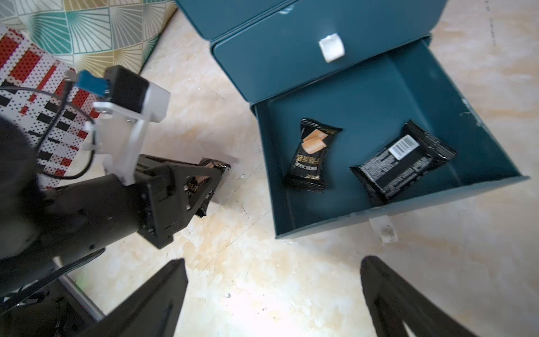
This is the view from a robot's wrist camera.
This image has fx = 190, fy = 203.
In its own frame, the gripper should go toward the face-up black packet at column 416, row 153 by 150 mm right and 11 mm up.
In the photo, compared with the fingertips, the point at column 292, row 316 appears lower.
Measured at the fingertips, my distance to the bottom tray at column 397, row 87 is 262 mm.
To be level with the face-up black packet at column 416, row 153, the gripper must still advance 119 mm.
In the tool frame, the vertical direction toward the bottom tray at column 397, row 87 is up.
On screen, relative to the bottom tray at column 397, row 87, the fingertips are lower.
